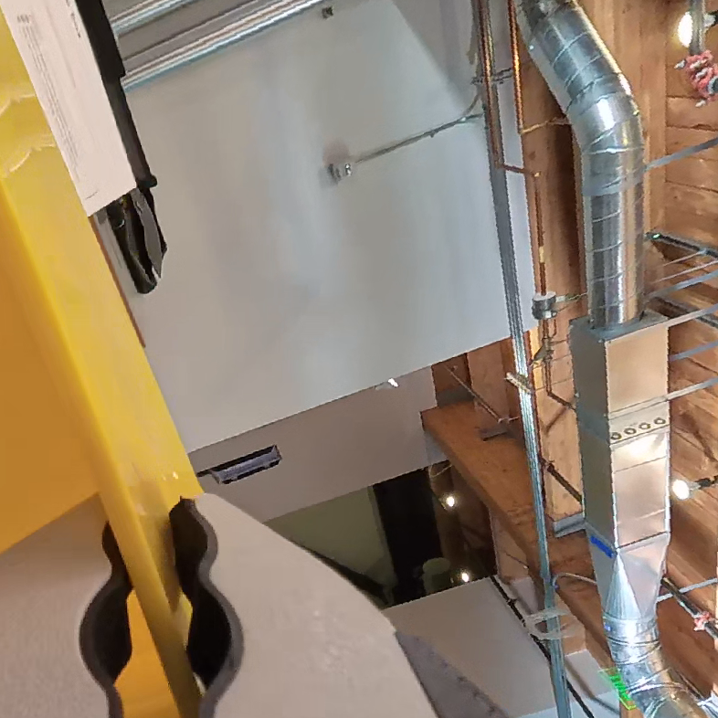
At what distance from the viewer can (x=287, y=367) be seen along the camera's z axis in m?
5.102

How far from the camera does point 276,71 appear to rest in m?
4.561

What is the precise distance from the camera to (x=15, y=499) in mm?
176

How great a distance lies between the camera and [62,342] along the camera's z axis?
3.99 inches

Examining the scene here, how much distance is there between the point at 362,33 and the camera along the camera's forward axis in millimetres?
4644

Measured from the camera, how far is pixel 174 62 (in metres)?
4.201

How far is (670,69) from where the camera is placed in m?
4.374
